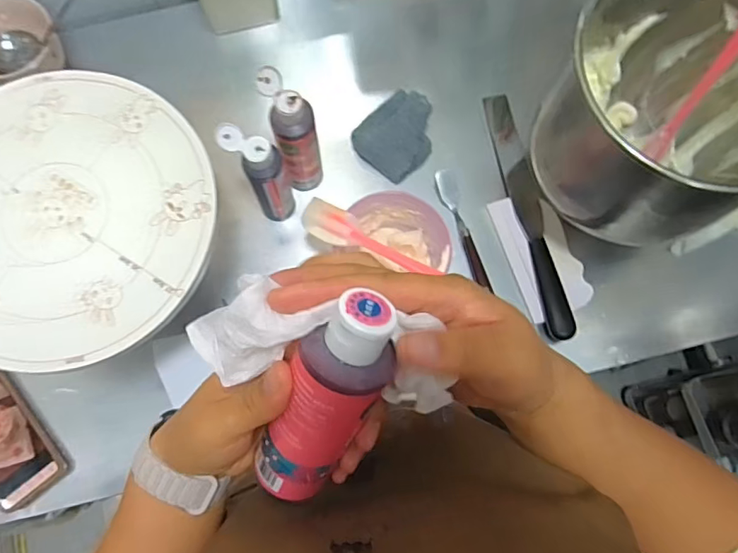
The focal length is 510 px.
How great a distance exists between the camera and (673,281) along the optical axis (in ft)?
4.372

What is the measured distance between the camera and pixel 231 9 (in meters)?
0.671

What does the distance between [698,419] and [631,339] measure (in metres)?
0.418

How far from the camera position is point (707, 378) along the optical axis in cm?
108.4

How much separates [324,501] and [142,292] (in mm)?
269

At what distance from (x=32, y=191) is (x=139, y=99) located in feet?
0.434

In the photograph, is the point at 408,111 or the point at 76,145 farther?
the point at 408,111

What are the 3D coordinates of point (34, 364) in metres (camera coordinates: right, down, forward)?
(-0.287, 0.076, 0.419)

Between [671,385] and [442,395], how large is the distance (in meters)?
1.215

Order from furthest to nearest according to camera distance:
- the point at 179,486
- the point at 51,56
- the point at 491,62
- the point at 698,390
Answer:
the point at 698,390 → the point at 491,62 → the point at 51,56 → the point at 179,486

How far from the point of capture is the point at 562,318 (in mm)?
572

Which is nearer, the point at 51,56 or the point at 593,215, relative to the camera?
the point at 593,215

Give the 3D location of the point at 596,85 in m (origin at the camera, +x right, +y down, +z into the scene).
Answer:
(0.251, -0.208, 0.597)

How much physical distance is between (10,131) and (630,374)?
1504 millimetres

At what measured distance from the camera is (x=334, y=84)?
78.6 cm

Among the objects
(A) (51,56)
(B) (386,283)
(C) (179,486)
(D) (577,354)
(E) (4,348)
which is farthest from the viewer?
(D) (577,354)

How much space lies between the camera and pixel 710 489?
30.6 cm

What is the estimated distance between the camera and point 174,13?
78.7 centimetres

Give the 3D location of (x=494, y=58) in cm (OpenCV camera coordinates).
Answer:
(21.5, -37.1, 92.9)

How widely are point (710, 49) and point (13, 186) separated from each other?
27.55 inches

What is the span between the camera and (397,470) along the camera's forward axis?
29.3cm

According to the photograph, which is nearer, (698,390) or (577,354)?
(698,390)

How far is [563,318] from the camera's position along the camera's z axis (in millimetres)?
573
